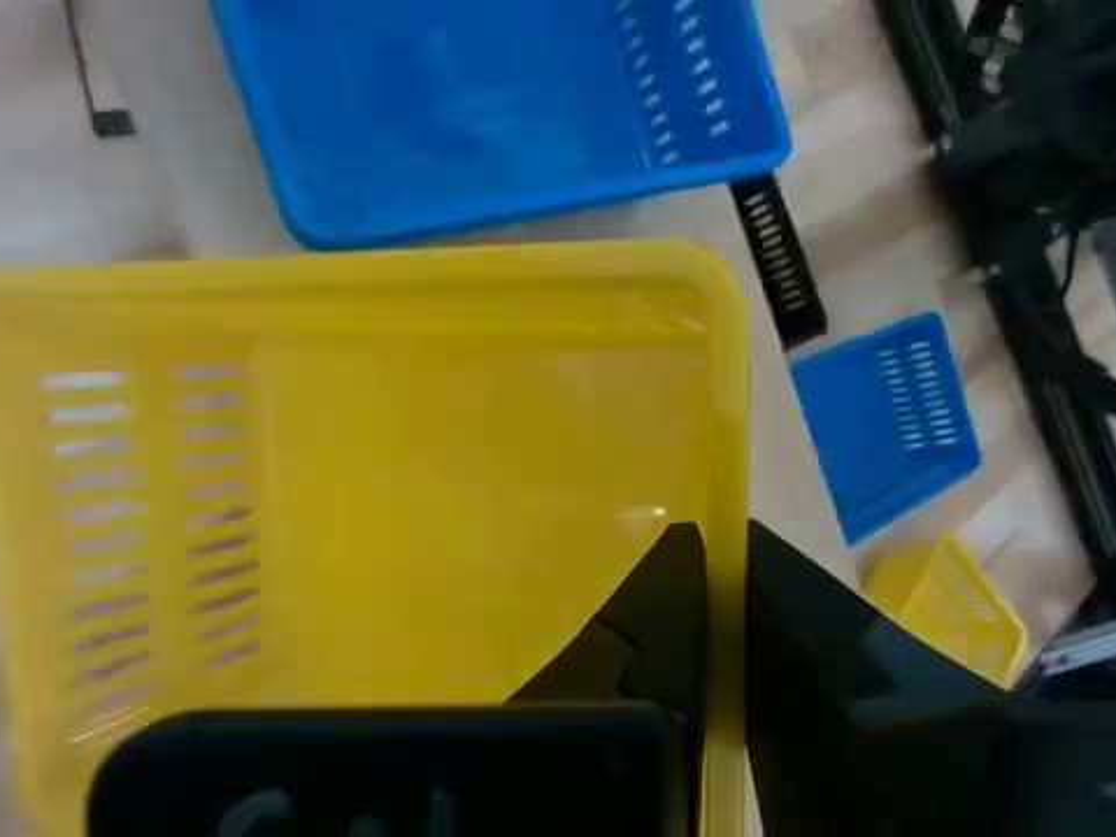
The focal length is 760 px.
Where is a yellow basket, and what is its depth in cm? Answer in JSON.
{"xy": [928, 589], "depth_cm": 52.3}
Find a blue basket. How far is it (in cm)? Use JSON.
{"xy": [454, 115], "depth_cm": 27.2}
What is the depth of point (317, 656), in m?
0.169
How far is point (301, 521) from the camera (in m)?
0.166
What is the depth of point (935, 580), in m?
0.524
